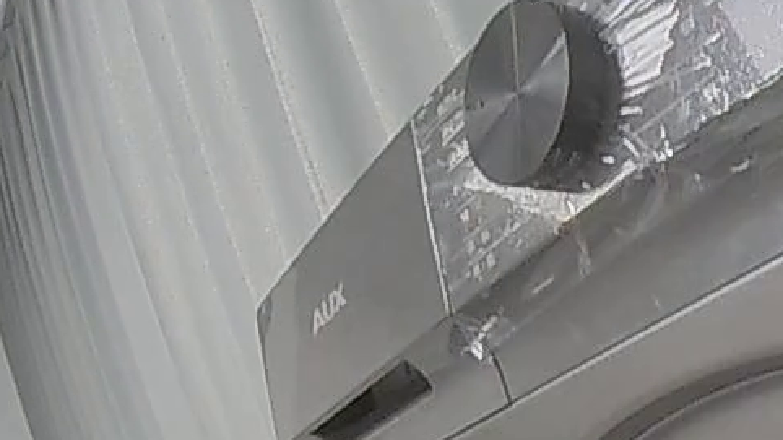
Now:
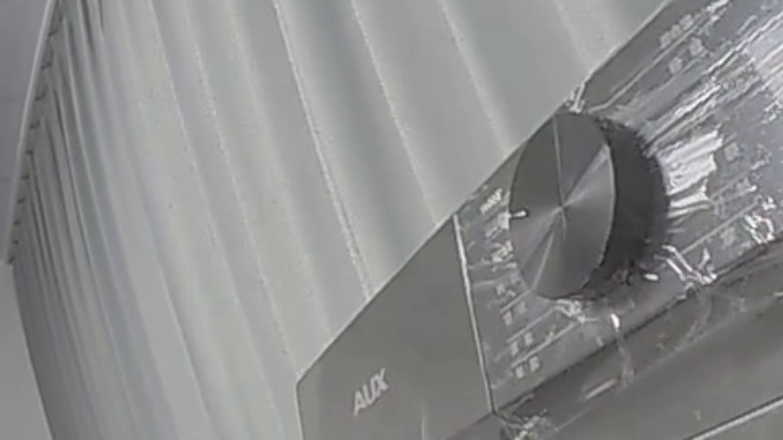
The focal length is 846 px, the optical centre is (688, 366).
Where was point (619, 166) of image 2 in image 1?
[574, 51]
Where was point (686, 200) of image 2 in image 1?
[641, 79]
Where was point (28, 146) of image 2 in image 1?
out of view
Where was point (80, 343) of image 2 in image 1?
[47, 304]
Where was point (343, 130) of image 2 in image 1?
[307, 74]
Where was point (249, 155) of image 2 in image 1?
[212, 103]
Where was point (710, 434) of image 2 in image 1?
[667, 320]
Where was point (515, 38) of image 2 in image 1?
out of view
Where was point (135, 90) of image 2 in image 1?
[97, 43]
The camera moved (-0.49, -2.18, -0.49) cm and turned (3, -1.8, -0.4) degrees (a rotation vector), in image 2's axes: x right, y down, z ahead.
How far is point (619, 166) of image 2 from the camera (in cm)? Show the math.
Match in image 1: (574, 51)
Lens distortion: too large to triangulate
Estimated depth ≈ 24.8 cm
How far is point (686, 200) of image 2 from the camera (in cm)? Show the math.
Match in image 1: (641, 79)
Lens distortion: too large to triangulate
Estimated depth ≈ 24.5 cm
